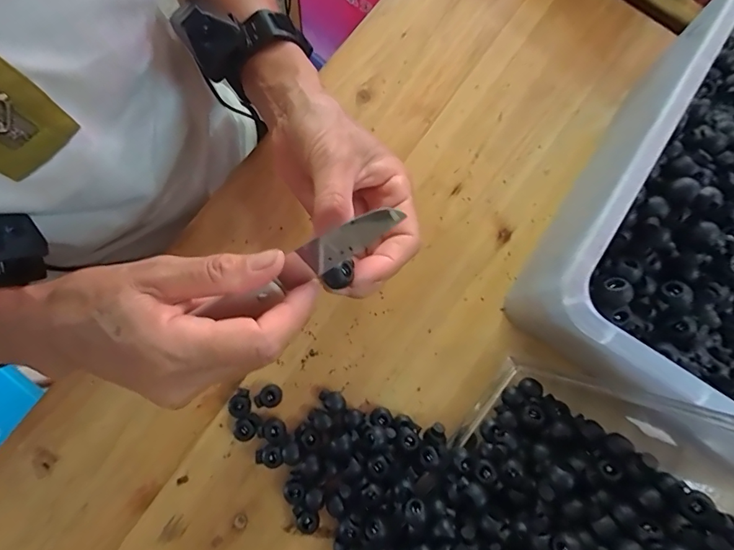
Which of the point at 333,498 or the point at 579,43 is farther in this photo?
the point at 579,43

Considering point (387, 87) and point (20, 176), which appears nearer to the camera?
point (20, 176)

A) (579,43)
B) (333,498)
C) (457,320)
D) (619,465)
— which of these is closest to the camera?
(619,465)

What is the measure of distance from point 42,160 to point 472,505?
324mm

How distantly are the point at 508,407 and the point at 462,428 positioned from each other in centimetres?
3.9

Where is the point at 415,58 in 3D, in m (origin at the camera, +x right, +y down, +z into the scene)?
(0.041, -0.188, 0.357)

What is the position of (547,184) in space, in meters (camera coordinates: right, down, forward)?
(0.147, -0.075, 0.349)

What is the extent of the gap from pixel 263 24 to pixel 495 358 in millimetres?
293

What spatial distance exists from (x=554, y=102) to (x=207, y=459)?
39.0cm

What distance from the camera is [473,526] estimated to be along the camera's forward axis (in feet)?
0.878

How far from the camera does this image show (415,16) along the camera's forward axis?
1.183ft

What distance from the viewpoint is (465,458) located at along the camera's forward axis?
0.287m

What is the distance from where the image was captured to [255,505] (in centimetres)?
29.4

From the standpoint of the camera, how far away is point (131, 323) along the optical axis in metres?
0.176

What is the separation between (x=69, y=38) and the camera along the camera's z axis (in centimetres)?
19.2

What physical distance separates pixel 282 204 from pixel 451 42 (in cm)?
20.7

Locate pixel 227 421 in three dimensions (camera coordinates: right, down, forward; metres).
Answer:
(-0.101, 0.105, 0.298)

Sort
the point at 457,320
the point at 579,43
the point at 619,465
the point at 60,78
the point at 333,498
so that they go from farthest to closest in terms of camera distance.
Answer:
the point at 579,43
the point at 457,320
the point at 333,498
the point at 619,465
the point at 60,78

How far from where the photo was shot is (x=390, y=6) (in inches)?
14.21

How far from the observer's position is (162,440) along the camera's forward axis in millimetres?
290

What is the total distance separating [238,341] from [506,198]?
0.253 meters

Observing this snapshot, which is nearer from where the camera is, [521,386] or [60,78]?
[60,78]

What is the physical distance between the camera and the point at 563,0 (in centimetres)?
37.3
